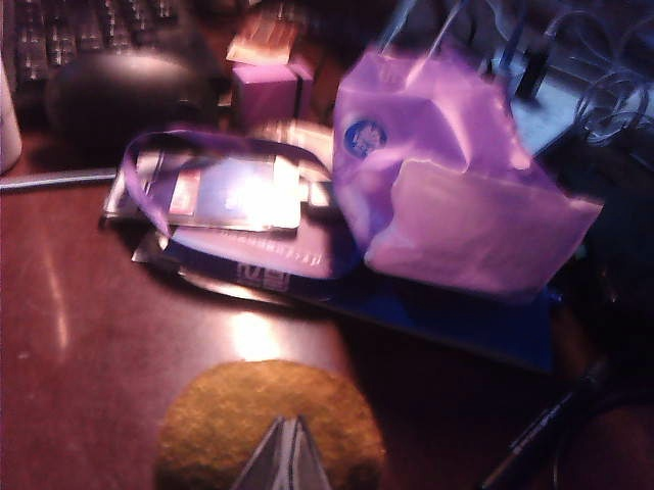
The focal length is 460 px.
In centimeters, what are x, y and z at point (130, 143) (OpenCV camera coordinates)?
(-11.3, -5.6, 26.0)

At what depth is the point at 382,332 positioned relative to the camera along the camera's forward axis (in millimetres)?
234

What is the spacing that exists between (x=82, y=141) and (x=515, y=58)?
0.323m

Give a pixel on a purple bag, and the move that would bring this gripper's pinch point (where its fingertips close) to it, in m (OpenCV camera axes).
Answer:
(459, 194), offset (0.060, -0.057, 0.093)

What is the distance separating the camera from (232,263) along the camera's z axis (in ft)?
0.754

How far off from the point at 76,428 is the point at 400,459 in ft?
0.406

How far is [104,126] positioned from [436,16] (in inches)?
16.06

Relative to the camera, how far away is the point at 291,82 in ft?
1.125

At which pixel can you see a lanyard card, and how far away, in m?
(229,194), 0.273 m

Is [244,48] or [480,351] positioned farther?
[244,48]

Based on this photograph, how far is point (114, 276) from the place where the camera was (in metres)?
0.226

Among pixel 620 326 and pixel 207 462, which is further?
pixel 620 326

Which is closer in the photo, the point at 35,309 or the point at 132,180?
the point at 35,309

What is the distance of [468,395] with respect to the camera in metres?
0.217

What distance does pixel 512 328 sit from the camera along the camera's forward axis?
0.246m

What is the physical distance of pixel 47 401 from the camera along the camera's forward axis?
176 millimetres

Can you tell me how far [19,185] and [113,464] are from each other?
0.173 meters

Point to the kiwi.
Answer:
(268, 424)

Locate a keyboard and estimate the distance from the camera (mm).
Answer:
(81, 35), 346 mm

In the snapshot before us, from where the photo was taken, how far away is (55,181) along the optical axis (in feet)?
0.873

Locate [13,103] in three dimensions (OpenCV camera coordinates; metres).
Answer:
(-0.199, -0.087, 0.290)
